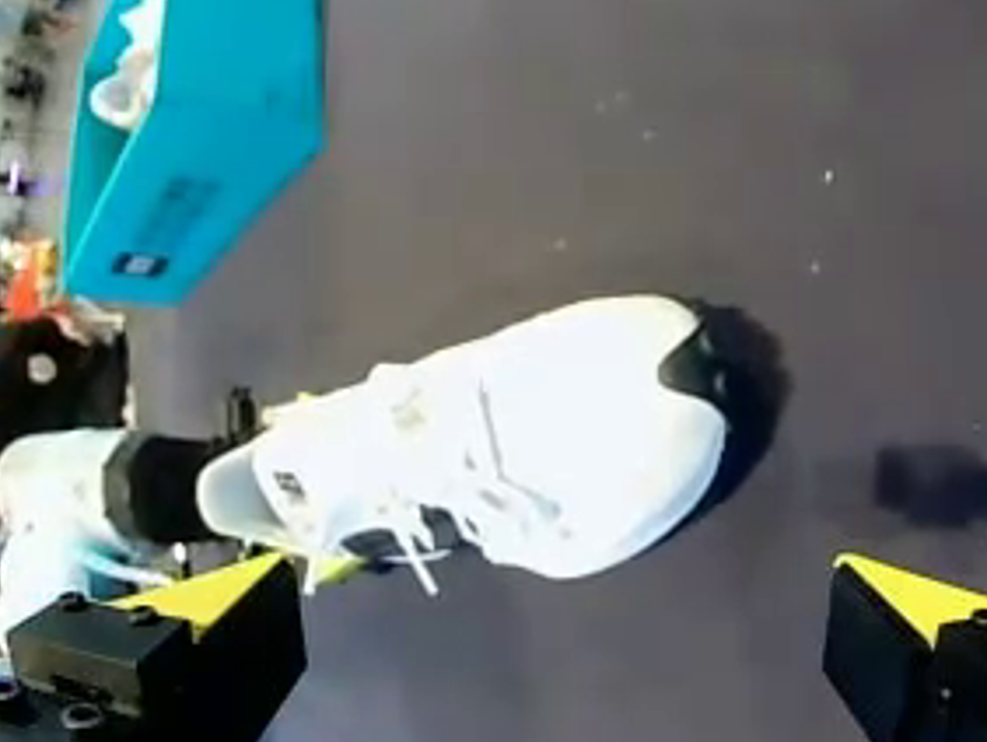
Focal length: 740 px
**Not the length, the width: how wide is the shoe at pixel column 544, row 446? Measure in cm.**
8.6

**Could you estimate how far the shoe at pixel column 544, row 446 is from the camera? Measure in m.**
0.257

